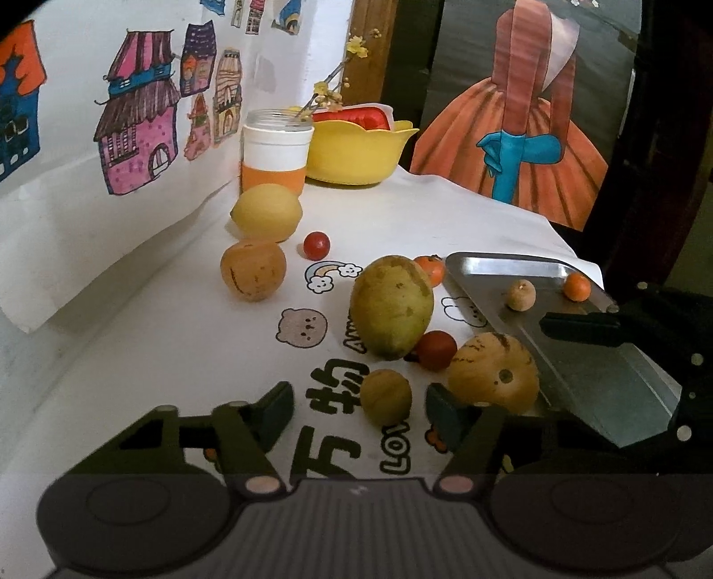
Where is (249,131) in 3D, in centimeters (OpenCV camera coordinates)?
(-12.3, -19.8, 31.6)

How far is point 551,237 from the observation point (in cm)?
47.7

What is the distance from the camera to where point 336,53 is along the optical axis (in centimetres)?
47.7

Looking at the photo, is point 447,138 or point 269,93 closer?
point 269,93

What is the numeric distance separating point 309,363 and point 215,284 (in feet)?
0.342

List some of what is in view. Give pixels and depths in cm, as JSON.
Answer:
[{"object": "cherry tomato", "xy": [317, 245], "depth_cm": 27.8}, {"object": "small round tan fruit", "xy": [386, 397], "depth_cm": 15.7}, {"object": "white-and-orange jar", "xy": [276, 152], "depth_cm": 33.1}, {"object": "big green-yellow mango", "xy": [391, 306], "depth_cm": 18.1}, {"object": "tabletop", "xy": [156, 339], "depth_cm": 18.0}, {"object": "speckled tan melon-like fruit", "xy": [493, 372], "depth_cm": 15.6}]

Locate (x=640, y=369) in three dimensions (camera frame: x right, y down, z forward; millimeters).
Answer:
(267, 57, 226)

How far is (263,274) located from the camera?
0.208 m

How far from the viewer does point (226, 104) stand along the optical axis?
0.267 m

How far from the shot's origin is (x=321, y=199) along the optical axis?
41.1 centimetres

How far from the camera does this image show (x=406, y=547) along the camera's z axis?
41 mm

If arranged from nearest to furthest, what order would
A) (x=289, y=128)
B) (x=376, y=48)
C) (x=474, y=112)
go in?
(x=289, y=128), (x=376, y=48), (x=474, y=112)

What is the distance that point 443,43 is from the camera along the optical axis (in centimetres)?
59.1

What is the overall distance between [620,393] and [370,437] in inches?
8.35

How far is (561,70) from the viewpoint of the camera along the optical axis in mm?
582

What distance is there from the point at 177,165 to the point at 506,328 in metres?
0.292

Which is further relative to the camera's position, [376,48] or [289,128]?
[376,48]

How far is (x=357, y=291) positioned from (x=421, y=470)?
10.8 cm
